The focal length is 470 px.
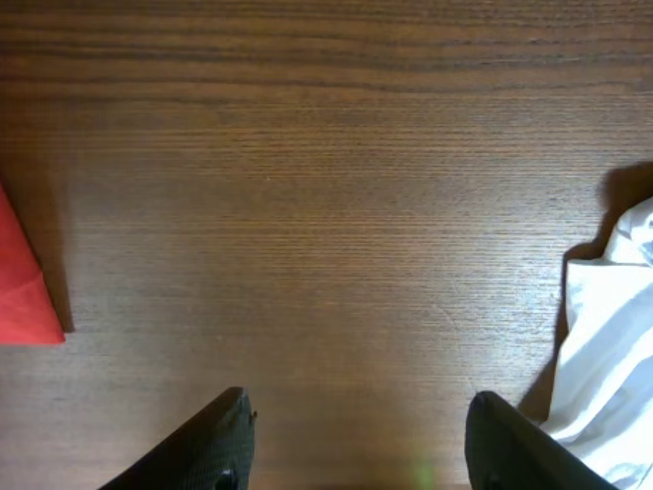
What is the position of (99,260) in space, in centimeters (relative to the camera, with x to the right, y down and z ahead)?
(-12.8, 0.9, 27.1)

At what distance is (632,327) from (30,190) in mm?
331

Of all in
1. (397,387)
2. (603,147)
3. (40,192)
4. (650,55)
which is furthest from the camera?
(397,387)

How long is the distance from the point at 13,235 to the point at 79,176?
5.4 centimetres

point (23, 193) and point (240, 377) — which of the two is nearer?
point (23, 193)

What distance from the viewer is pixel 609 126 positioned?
0.211 meters

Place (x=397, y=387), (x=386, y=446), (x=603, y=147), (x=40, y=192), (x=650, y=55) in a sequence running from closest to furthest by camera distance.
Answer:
1. (x=650, y=55)
2. (x=603, y=147)
3. (x=40, y=192)
4. (x=397, y=387)
5. (x=386, y=446)

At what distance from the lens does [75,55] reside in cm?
22.1

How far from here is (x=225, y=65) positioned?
0.216m

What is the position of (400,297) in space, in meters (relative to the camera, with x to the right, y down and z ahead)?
(0.043, 0.030, 0.265)

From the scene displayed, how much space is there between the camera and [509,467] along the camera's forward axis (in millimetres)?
70

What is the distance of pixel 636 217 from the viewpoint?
0.699 ft

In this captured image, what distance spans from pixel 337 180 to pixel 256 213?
4.7cm

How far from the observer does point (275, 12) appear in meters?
0.204

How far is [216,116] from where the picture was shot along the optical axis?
0.227m

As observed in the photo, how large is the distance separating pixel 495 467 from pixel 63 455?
370 mm

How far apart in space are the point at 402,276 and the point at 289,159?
0.294 ft

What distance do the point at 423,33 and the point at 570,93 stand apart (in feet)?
0.244

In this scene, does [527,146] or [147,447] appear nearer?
[527,146]

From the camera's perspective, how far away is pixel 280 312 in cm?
27.7

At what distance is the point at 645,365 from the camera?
24.8 centimetres

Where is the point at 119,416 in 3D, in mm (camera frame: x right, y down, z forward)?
(-141, 118, 328)
